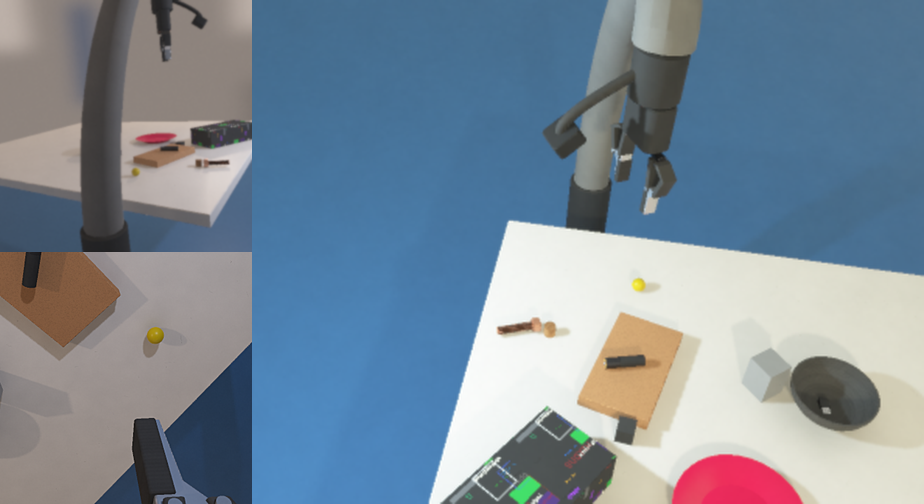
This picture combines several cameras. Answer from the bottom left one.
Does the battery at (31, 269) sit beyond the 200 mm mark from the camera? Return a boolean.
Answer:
True
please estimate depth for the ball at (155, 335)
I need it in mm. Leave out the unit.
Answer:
474
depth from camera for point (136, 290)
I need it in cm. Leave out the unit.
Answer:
45.4
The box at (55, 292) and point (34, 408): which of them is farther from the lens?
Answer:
point (34, 408)
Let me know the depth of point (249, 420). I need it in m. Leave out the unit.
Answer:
1.663
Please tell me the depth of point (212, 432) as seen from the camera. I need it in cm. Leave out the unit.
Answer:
168.0
